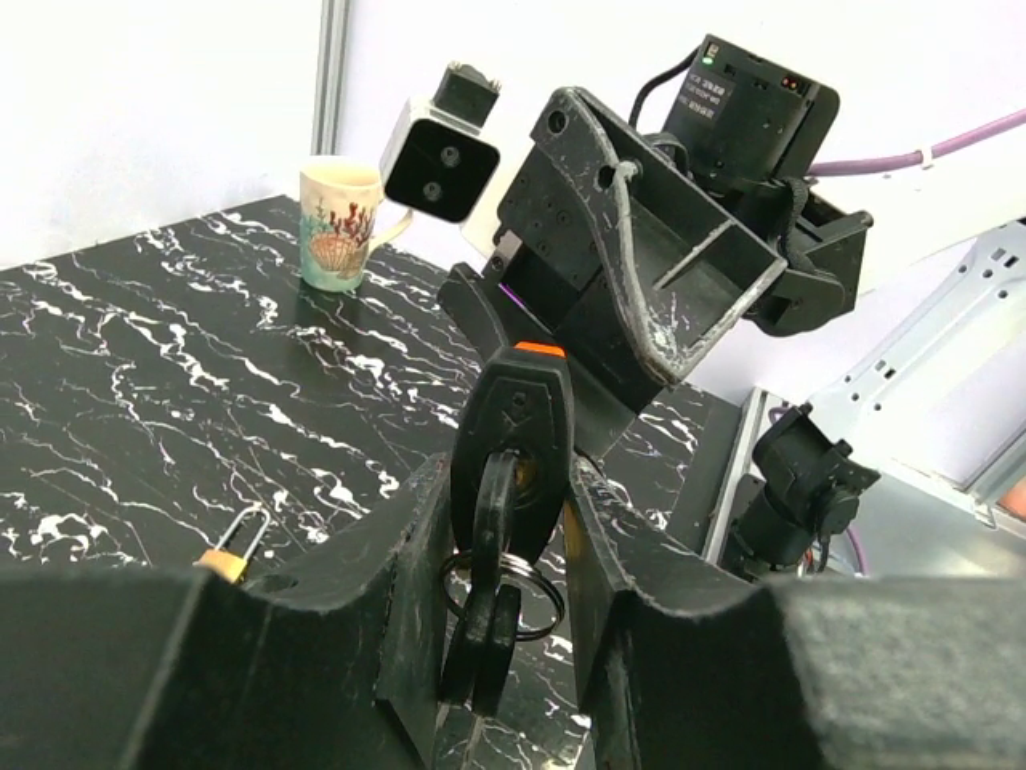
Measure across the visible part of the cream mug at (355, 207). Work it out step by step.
True size ≈ 14.7 cm
Edges: (355, 161), (355, 286)
Size in the image = 286 − 161 = 125 px
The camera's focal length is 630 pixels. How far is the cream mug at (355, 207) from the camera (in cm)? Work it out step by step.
Depth = focal length × true size ÷ size in the image = 630 × 14.7 ÷ 125 = 74.1 cm
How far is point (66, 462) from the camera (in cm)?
47.0
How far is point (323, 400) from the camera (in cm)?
60.4
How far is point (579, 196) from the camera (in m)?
0.213
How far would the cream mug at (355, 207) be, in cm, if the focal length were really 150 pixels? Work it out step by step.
Depth = focal length × true size ÷ size in the image = 150 × 14.7 ÷ 125 = 17.6 cm
